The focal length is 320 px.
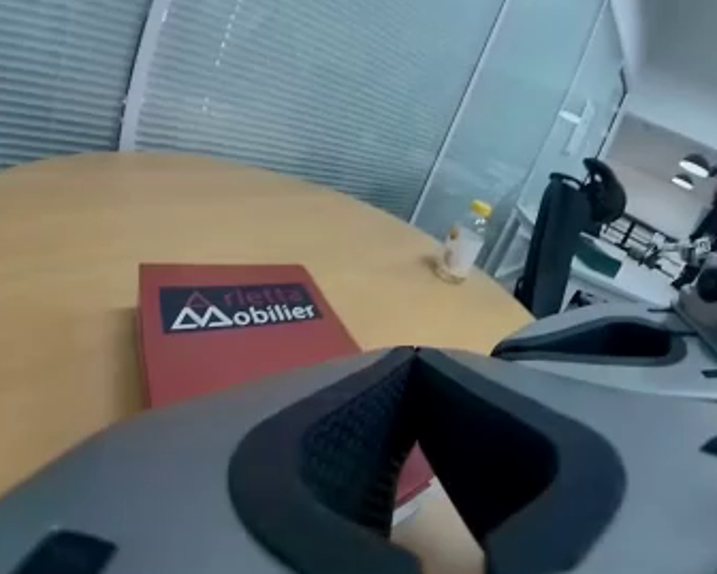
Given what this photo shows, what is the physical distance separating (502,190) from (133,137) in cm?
185.9

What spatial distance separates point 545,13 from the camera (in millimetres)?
1017

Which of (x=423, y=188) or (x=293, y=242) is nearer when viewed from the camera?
(x=293, y=242)

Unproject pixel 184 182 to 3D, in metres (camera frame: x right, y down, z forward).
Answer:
(-0.356, -0.191, 0.602)

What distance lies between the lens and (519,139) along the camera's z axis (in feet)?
5.116

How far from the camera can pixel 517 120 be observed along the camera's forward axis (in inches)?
56.32

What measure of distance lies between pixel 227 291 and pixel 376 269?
329mm

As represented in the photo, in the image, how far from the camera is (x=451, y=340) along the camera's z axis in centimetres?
48.1

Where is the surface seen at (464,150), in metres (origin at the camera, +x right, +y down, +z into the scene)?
(0.480, -0.615, 1.324)

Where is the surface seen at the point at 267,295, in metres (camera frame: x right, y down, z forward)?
(-0.086, 0.010, 0.315)

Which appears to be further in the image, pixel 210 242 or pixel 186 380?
pixel 210 242

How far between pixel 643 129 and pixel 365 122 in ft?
13.940

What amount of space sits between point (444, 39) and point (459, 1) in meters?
0.156

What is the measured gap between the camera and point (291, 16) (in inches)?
24.20

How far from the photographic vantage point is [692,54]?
1.829 m

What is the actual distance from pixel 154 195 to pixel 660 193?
573.6cm

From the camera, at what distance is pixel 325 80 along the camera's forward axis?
783mm

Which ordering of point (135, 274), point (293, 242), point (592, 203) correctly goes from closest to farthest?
point (135, 274) < point (293, 242) < point (592, 203)

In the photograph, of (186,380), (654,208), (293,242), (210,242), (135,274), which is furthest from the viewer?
(654,208)

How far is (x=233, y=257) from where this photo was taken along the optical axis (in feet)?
1.542

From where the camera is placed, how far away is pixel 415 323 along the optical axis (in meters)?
0.490

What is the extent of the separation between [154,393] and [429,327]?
0.372 meters
